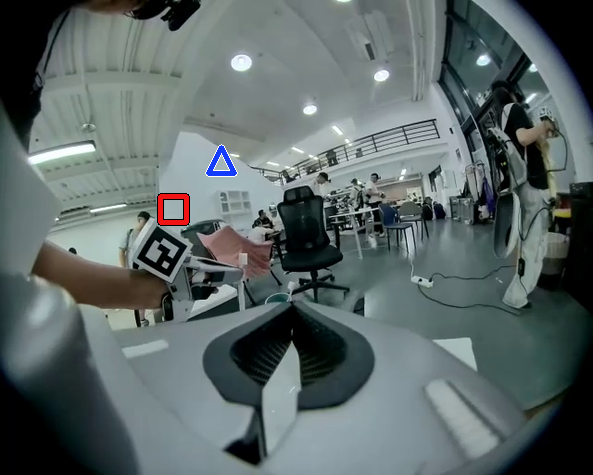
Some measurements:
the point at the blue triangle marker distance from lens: 3.41 m
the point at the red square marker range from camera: 2.04 m
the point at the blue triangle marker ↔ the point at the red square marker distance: 2.10 m
